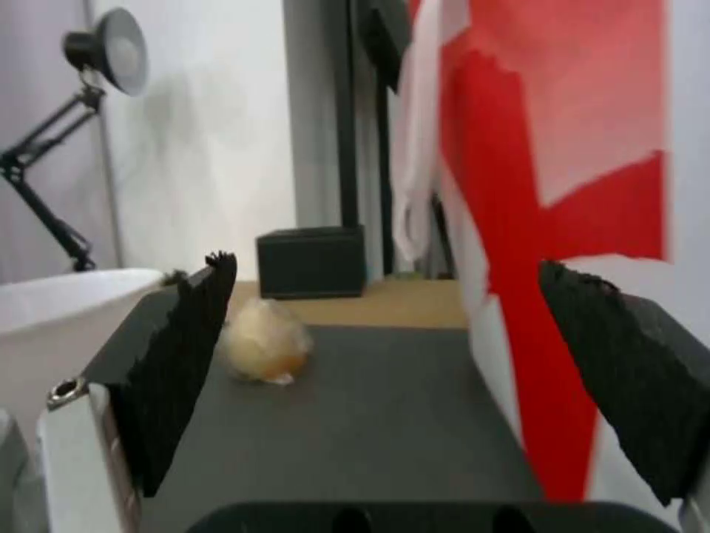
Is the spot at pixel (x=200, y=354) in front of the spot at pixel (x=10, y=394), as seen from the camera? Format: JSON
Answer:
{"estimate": true}
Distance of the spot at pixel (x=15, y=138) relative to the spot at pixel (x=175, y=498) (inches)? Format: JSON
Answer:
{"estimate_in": 43.0}
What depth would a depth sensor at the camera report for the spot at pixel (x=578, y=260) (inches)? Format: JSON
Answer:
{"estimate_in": 6.2}
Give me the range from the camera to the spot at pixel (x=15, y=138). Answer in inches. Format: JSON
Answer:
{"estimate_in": 37.1}
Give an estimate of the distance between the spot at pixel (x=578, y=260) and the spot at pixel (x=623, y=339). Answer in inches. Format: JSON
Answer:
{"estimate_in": 3.2}
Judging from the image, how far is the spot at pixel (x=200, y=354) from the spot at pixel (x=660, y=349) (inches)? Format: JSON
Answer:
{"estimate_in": 4.5}
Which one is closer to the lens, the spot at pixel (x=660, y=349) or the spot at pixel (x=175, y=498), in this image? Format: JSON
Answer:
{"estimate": "spot at pixel (x=660, y=349)"}
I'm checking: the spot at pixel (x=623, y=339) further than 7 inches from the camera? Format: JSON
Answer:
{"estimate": false}
